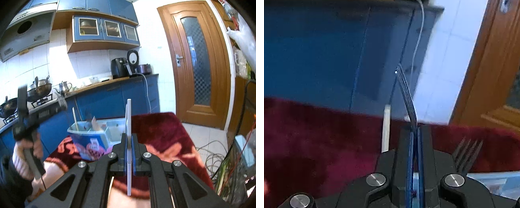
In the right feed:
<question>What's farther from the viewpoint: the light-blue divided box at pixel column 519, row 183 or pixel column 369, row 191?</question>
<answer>Looks like the light-blue divided box at pixel column 519, row 183.</answer>
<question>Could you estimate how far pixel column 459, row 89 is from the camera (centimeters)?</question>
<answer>About 154.1 centimeters.</answer>
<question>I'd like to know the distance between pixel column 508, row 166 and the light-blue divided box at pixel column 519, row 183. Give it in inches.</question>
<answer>Estimated: 8.4 inches.</answer>
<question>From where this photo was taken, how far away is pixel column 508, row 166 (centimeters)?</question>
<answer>I'd estimate 41.3 centimeters.</answer>
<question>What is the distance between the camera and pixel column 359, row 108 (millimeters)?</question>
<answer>That's 1033 millimeters.</answer>
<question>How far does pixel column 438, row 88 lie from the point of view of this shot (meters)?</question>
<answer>1.602 meters from the camera.</answer>
